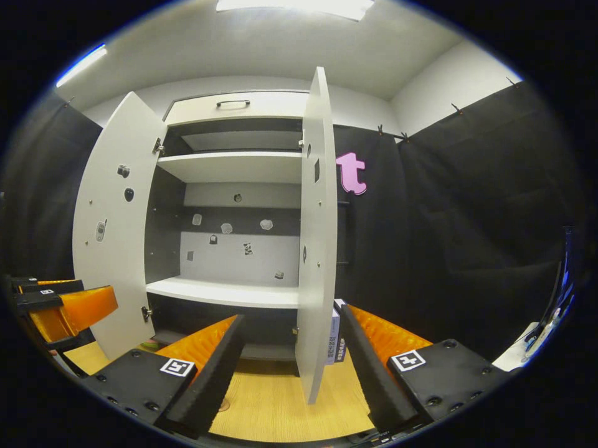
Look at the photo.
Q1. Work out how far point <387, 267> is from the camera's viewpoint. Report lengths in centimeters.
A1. approx. 102.5 cm

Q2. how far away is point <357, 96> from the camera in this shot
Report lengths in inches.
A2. approx. 78.5 in

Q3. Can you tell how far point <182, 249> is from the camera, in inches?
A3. approx. 28.7 in

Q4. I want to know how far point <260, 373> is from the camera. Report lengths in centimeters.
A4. approx. 50.6 cm

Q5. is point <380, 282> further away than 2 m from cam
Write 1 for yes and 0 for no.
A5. 0

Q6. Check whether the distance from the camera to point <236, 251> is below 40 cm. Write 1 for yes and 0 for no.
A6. 0

